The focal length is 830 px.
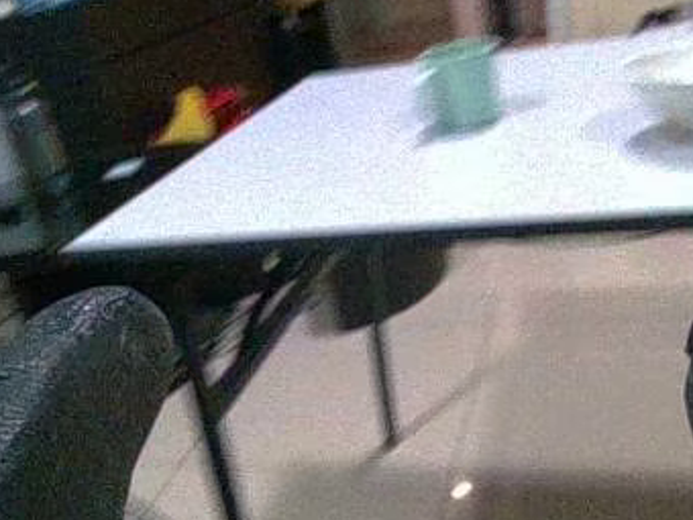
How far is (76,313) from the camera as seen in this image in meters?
0.086

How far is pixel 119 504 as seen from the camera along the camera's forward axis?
87 millimetres

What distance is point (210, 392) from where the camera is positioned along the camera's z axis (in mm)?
819

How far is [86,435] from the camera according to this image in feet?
0.255

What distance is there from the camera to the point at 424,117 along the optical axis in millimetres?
917

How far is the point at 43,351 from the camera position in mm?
78

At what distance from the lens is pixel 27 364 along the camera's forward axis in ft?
0.249

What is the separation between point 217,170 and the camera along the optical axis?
35.45 inches
